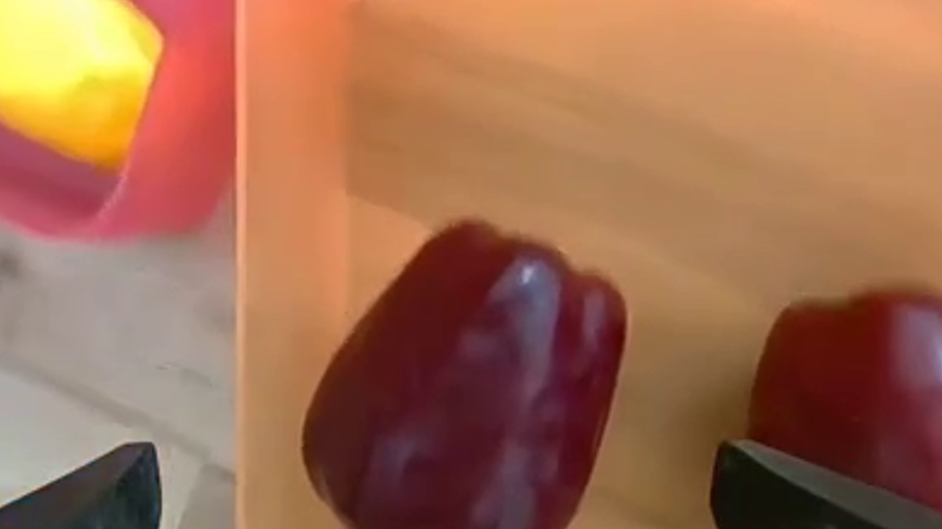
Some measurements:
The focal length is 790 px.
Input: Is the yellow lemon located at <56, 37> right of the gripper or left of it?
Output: Left.
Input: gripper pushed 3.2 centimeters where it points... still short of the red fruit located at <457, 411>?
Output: Yep.
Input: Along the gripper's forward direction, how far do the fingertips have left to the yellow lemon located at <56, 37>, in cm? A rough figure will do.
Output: 12 centimeters.
